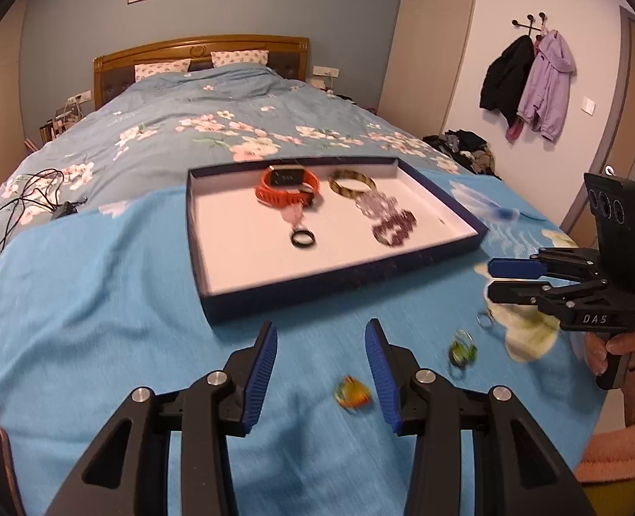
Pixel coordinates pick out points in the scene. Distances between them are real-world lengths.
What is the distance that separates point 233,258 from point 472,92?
6.720 ft

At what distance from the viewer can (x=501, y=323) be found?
197 millimetres

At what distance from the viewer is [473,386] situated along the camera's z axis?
0.152 metres

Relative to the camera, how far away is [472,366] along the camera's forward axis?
0.537 feet

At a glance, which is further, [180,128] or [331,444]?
[180,128]

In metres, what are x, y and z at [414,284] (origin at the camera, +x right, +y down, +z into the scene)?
(0.084, 0.023, 0.220)

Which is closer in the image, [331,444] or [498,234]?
[331,444]

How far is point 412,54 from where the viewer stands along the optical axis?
1734 millimetres

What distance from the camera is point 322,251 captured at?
23.4 cm

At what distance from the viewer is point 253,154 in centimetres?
50.1

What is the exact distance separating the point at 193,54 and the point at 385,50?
1759 mm

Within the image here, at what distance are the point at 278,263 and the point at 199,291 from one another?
8.2cm

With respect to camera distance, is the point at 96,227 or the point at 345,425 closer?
the point at 345,425

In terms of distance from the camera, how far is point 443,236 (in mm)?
285

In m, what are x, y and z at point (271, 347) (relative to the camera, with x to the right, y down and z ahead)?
(-0.020, 0.039, 0.109)

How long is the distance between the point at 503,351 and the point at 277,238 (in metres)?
0.227

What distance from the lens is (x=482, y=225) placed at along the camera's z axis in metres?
0.264
